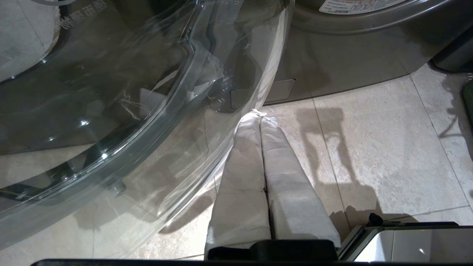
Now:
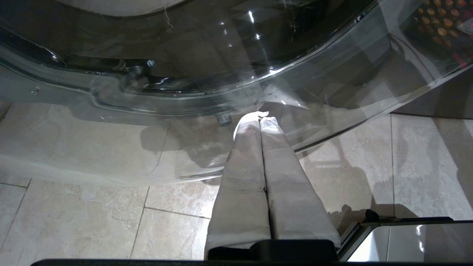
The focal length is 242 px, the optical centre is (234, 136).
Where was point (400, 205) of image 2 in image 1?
[343, 183]
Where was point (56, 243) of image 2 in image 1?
out of view
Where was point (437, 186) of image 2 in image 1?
[371, 154]
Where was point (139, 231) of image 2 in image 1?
out of view
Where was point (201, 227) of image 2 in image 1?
out of view
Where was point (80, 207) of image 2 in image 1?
out of view
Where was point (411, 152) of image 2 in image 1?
[340, 129]
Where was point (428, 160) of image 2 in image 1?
[356, 132]
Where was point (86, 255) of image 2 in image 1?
out of view
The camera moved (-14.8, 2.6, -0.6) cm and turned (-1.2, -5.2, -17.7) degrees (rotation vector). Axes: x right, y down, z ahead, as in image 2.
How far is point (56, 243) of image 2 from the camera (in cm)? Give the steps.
Same point in image 1: out of view, so can't triangulate
Estimated depth: about 65.3 cm
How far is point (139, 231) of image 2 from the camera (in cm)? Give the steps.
Same point in image 1: out of view, so can't triangulate
Estimated depth: about 65.9 cm
